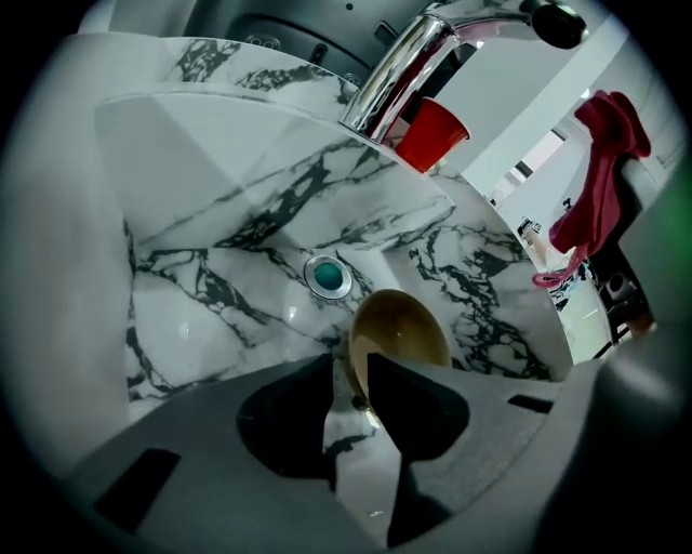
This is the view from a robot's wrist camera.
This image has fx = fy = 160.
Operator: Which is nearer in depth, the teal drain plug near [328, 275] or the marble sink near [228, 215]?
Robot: marble sink
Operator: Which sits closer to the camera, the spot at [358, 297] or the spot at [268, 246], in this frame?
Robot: spot at [268, 246]
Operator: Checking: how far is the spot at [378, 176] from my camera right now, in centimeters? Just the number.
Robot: 13.8
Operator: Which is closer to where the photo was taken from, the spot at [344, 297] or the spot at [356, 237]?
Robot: spot at [344, 297]
